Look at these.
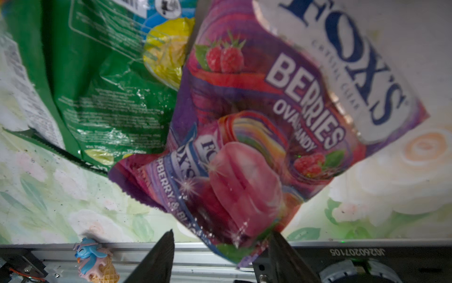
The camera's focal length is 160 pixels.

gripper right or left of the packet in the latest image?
left
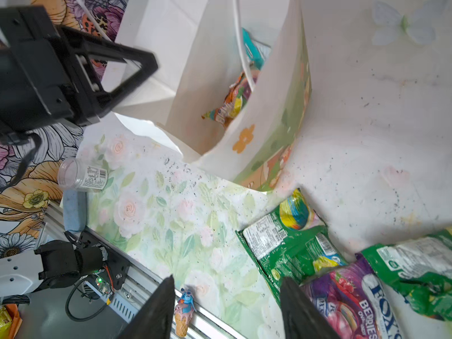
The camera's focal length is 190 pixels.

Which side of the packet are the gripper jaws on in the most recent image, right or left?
left
